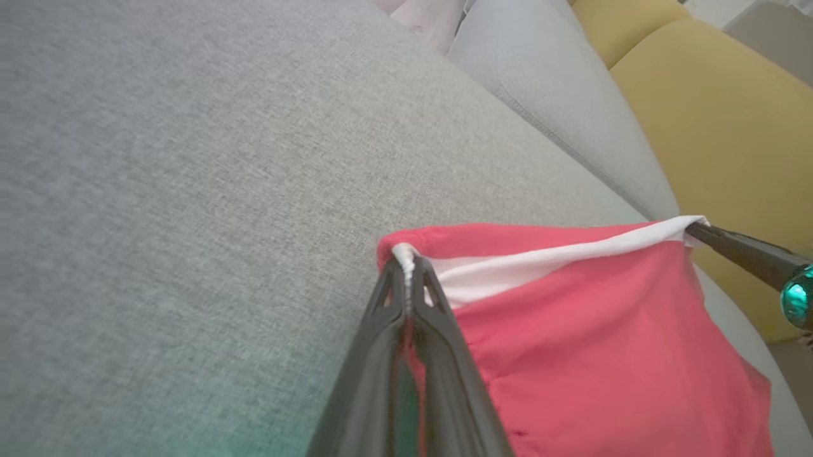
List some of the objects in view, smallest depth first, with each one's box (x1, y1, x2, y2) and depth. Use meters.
1. gray sofa: [0, 0, 811, 456], 0.108 m
2. light gray cushion: [448, 0, 678, 219], 0.585 m

